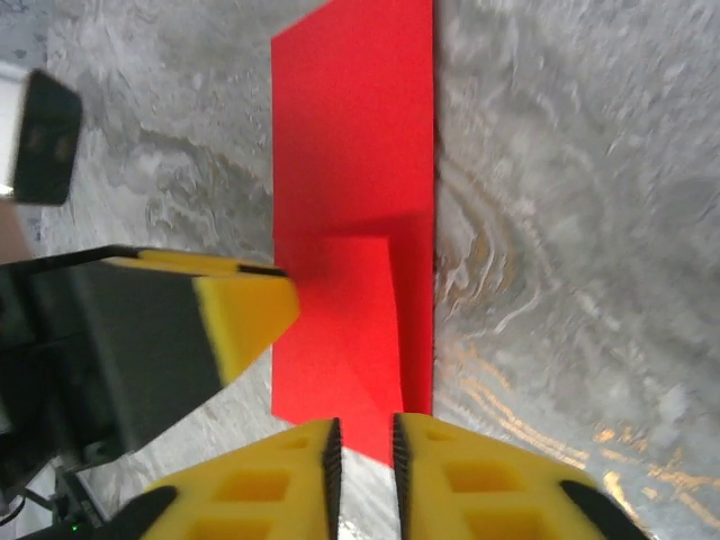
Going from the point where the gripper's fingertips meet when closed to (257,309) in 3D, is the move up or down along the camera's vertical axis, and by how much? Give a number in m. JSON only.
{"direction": "up", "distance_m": 0.022}

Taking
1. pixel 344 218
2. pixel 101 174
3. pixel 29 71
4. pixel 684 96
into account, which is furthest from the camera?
pixel 101 174

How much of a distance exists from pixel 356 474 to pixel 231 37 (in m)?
0.235

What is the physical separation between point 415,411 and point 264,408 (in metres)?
0.098

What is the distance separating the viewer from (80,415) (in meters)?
0.135

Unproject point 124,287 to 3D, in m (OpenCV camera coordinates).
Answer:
(-0.069, 0.005, 0.127)

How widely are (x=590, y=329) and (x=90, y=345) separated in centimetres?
14.7

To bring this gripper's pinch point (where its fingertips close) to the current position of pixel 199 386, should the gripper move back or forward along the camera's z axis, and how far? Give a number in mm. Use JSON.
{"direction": "forward", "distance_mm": 42}

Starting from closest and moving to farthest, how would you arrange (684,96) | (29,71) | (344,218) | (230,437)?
(684,96) < (29,71) < (344,218) < (230,437)

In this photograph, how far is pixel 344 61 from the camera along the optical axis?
0.608ft

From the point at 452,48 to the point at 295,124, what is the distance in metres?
0.084

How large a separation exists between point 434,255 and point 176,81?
9.11 inches

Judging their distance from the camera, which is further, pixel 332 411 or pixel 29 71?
pixel 332 411

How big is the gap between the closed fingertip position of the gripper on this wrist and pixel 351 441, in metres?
0.100

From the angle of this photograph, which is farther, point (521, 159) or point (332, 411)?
point (332, 411)

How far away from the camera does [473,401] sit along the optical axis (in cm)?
14.9

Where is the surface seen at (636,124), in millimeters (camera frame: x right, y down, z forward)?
(73, -39, 116)

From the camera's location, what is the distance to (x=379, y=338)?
0.573 feet

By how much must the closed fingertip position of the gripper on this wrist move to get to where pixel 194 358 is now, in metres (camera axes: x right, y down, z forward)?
(-0.052, -0.009, 0.041)

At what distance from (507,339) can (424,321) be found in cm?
3.1

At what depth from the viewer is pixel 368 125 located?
0.177 m

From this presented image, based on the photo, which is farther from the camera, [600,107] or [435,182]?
[435,182]

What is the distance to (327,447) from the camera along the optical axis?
7.6 cm

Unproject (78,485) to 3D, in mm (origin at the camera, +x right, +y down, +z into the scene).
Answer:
(-284, 216, 436)

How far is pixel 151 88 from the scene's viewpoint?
1.029 ft

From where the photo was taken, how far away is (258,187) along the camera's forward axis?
22.9 centimetres

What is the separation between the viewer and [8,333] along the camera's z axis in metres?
0.124
